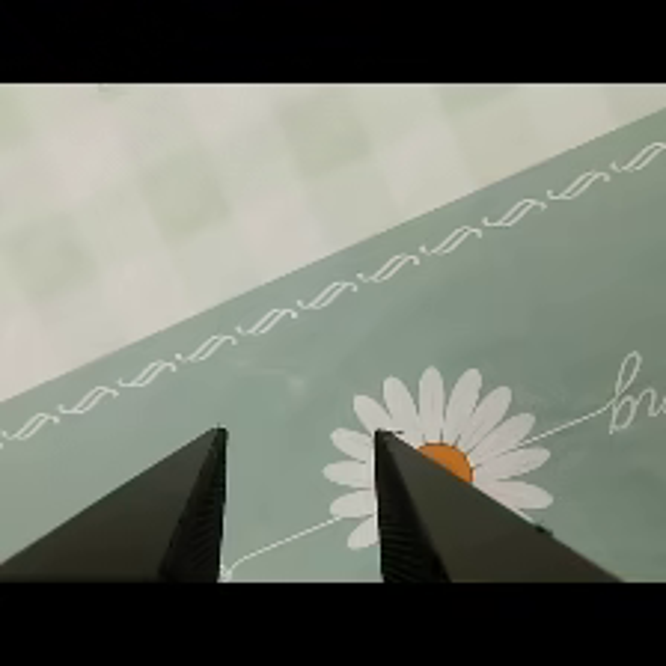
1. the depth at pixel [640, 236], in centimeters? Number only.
37.3
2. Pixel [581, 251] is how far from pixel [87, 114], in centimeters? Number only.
26.6
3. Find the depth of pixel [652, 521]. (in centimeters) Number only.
38.9
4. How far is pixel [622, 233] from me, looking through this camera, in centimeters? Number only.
37.3
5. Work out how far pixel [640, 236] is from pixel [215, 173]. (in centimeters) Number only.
22.4
